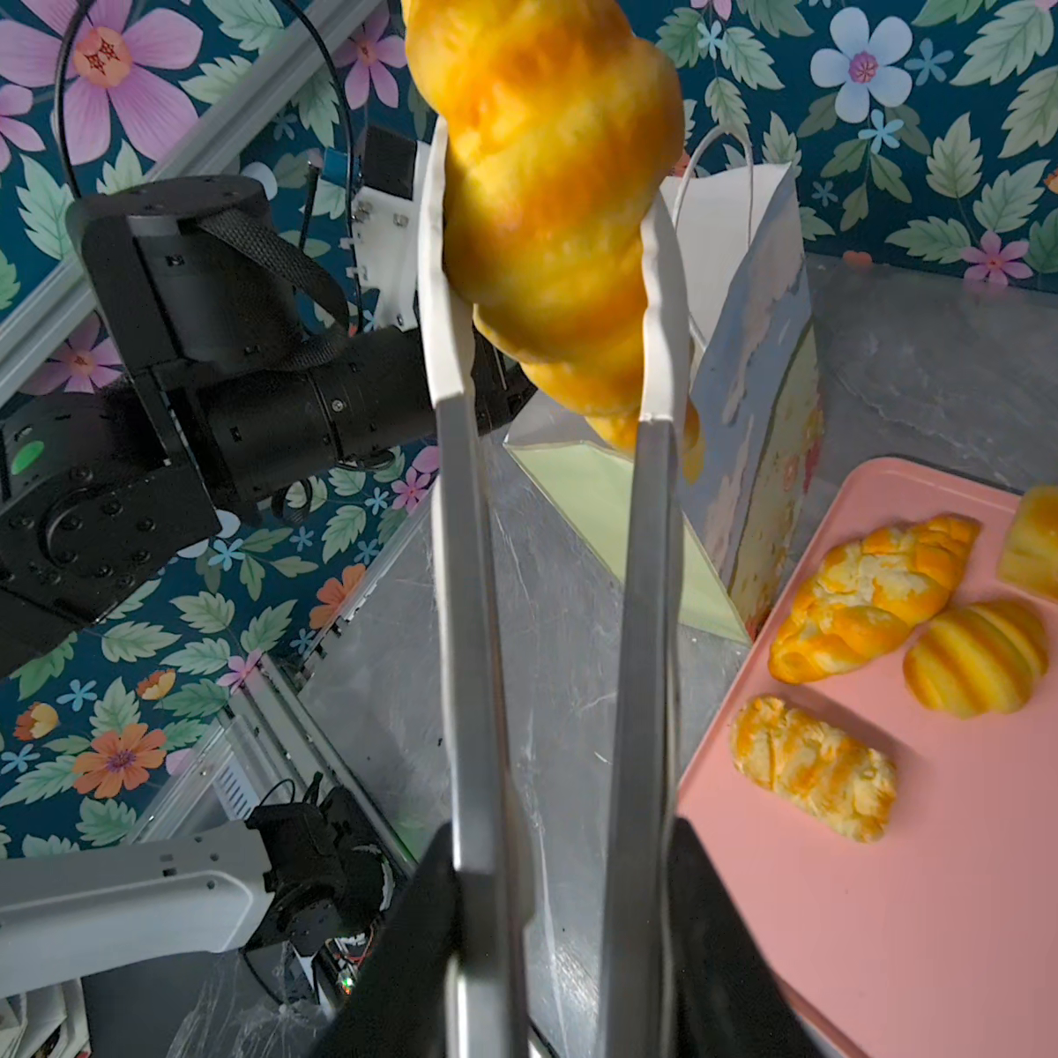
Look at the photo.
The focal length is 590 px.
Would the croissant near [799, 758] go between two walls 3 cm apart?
No.
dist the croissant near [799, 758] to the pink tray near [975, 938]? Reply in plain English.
The direct distance between the croissant near [799, 758] and the pink tray near [975, 938] works out to 13.5 cm.
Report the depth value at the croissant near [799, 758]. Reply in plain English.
The croissant near [799, 758] appears at a camera distance of 41.1 cm.
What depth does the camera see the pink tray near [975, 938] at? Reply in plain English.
Along the camera's viewing axis, the pink tray near [975, 938] is 36.7 cm out.
